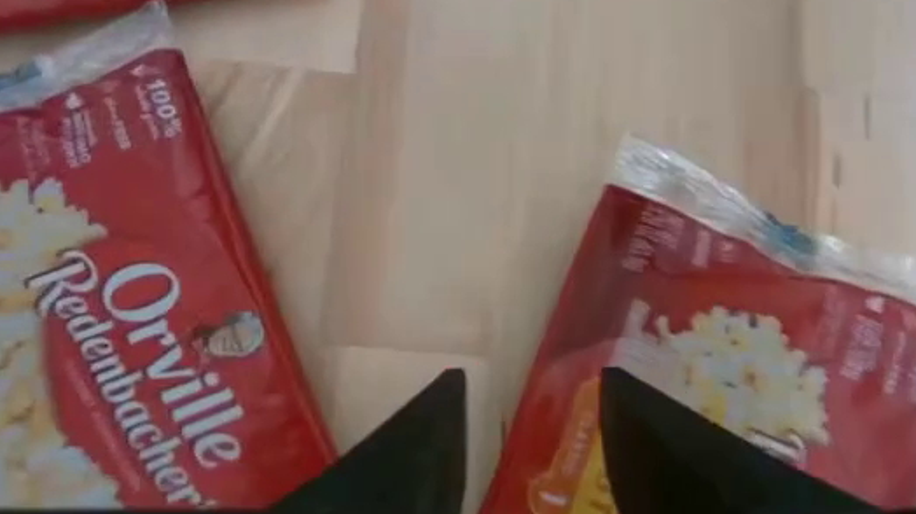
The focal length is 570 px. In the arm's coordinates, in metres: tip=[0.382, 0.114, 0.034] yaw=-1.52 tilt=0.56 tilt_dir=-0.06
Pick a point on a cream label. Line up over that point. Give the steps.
Cream label: pixel (752, 411)
Where the gripper would land: (517, 392)
Gap right in the picture ~ 0.060 m
Gap up in the picture ~ -0.004 m
Picture right, in the arm's axes = (cos(yaw), sin(yaw)) = (cos(-1.52), sin(-1.52)) = (0.051, -0.999)
Picture up, in the arm's axes = (-sin(yaw), cos(yaw)) = (0.999, 0.051)
Move = gap right * picture right + gap up * picture up = 0.060 * (0.051, -0.999) + (-0.004) * (0.999, 0.051) = (-0.001, -0.060) m
Target = tip + move = (0.382, 0.114) + (-0.001, -0.060) = (0.381, 0.054) m
Distance to move = sqrt((-0.001)**2 + (-0.060)**2) = 0.060 m
Lined up already (within 0.02 m)? 0.060 >= 0.02, so no
